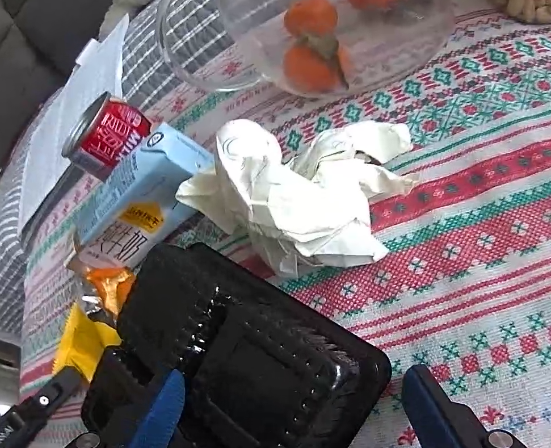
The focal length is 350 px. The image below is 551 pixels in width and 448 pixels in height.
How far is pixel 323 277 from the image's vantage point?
0.15 metres

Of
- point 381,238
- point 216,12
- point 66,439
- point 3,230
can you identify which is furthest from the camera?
point 3,230

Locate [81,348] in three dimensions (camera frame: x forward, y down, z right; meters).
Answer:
(0.208, 0.082, -0.138)

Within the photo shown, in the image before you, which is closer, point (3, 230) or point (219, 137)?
point (219, 137)

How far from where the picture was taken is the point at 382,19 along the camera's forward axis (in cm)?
15.3

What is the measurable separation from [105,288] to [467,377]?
0.716 feet

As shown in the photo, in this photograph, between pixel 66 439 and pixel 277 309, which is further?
pixel 66 439

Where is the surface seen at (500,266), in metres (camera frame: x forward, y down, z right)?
(0.106, 0.013, 0.080)

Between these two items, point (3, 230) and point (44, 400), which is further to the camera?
point (3, 230)

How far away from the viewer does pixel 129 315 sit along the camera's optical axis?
5.74 inches

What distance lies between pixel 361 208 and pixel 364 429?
0.08m

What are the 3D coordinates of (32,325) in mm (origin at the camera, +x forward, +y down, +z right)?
(339, 109, -299)

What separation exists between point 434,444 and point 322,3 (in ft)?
0.62

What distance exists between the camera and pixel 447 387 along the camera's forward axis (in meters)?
0.10

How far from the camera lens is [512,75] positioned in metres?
0.14

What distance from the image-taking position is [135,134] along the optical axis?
204mm

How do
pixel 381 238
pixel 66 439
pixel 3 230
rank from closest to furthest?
1. pixel 381 238
2. pixel 66 439
3. pixel 3 230

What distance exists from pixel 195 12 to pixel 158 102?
98mm

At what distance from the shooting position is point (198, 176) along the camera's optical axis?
0.17 m

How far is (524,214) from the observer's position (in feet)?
0.35

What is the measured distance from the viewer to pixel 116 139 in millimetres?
195

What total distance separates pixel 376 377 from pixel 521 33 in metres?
0.20

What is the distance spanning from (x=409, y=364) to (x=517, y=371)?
39mm
